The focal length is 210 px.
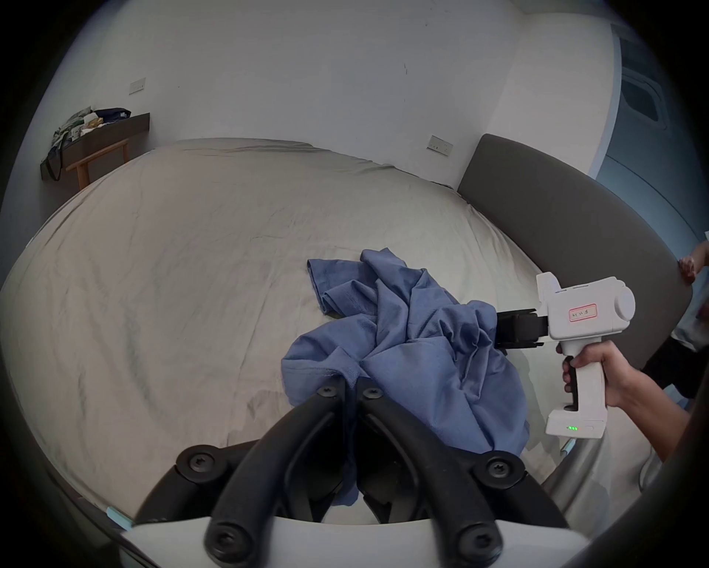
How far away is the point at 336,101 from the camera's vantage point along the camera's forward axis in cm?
89.2

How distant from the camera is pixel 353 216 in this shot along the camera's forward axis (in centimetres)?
46.8

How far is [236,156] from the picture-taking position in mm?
647

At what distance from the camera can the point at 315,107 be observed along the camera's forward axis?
907mm

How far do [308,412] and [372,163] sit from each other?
128.0 centimetres

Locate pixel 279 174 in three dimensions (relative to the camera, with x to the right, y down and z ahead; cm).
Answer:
(-23.2, -34.2, 56.7)

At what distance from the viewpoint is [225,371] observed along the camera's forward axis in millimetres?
163

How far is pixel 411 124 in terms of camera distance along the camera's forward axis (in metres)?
1.016

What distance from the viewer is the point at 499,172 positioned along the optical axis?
0.908m

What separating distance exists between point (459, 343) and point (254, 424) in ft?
0.690

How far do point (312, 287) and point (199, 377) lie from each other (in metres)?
0.176

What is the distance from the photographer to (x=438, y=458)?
0.046 metres

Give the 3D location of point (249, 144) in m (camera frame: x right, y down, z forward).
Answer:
(-0.534, -0.712, 0.826)

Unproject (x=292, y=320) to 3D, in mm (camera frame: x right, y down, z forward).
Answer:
(-71, 39, 230)

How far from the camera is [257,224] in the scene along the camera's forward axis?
346mm

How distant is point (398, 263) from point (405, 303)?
94 millimetres

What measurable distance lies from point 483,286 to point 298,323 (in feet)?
1.322

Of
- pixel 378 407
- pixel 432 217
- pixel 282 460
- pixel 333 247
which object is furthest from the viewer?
pixel 432 217

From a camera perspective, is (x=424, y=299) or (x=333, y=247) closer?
(x=424, y=299)

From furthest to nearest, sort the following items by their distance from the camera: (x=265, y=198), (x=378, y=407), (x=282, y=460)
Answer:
1. (x=265, y=198)
2. (x=378, y=407)
3. (x=282, y=460)

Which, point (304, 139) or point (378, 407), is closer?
point (378, 407)

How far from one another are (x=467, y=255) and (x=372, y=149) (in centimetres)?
99.9

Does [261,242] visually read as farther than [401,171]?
No
